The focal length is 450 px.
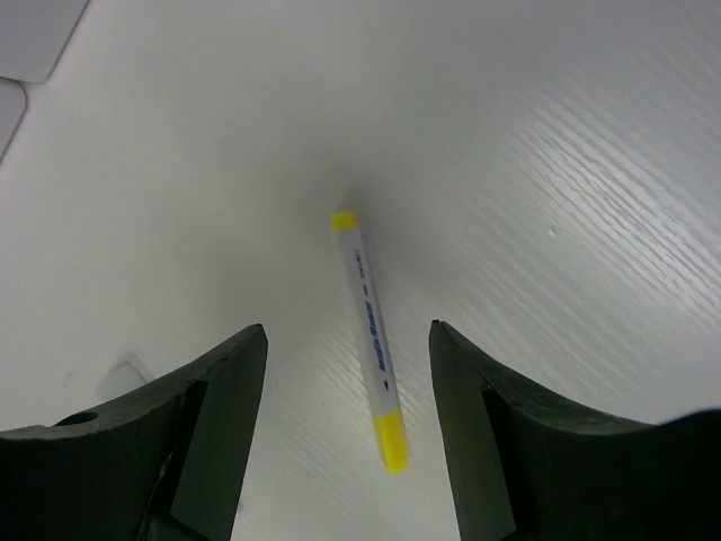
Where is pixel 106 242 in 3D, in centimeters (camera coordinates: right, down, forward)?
(-13.2, -1.6, 22.8)

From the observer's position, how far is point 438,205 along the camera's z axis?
7.40 inches

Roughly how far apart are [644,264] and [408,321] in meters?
0.10

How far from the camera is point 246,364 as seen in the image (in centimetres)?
12.3

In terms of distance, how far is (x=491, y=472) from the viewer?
3.08 inches

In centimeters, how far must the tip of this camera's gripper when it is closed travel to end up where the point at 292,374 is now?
8.1

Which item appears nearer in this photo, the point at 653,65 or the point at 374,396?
the point at 653,65

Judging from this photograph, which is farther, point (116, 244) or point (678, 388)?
point (116, 244)

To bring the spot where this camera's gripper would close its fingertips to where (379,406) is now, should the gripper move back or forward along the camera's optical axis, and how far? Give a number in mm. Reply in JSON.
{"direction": "forward", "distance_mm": 58}

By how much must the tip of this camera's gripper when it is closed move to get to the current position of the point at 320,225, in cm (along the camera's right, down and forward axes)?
(-1.4, -4.1, 5.2)

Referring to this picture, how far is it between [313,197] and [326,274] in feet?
0.12

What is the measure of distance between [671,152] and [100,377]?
0.29 metres

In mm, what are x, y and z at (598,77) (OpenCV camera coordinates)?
(89, -74, 166)

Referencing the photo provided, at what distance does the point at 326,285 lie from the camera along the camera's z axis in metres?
0.21

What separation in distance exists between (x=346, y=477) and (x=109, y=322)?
14.9 centimetres

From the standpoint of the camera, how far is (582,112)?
17.0 cm

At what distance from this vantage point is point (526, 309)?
188 millimetres

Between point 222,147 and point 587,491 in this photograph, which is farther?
point 222,147

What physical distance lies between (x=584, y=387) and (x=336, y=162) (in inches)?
5.66

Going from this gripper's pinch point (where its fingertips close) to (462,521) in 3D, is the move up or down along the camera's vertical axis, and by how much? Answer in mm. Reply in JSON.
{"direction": "down", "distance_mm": 39}

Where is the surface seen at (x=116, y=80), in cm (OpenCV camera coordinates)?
(-11.7, -9.2, 20.9)

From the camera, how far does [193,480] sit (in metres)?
0.09

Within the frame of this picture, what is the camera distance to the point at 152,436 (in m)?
0.07

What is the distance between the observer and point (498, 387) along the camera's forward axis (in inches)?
3.49

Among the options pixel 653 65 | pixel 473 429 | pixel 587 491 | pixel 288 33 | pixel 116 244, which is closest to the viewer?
pixel 587 491

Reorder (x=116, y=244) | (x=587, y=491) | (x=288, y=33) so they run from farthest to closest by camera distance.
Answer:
1. (x=116, y=244)
2. (x=288, y=33)
3. (x=587, y=491)

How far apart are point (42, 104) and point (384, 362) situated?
8.33 inches
